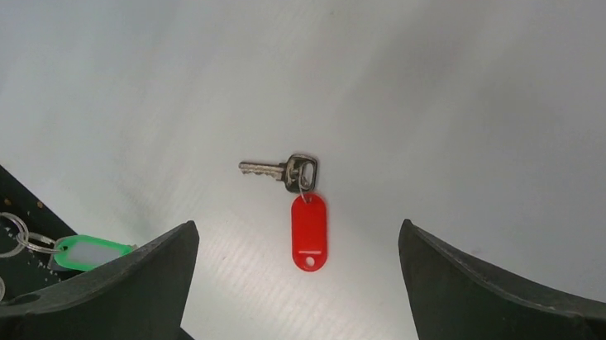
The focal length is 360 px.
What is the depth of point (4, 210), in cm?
29.2
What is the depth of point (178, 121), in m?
0.251
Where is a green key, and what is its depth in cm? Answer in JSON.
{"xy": [89, 252], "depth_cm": 25.2}
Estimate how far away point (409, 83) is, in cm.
21.4
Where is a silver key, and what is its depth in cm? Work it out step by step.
Location: (288, 172)
Opposite edges: (244, 173), (316, 173)
Apparent size = 316 − 244 = 72 px
Physical size ≈ 4.9 cm
Distance = focal length × physical size / apparent size = 360 × 4.9 / 72 = 24.5 cm
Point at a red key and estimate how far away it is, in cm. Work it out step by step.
Location: (308, 210)
Opposite edges: (309, 193), (309, 271)
Apparent size = 271 − 193 = 78 px
Physical size ≈ 4.9 cm
Distance = focal length × physical size / apparent size = 360 × 4.9 / 78 = 22.6 cm
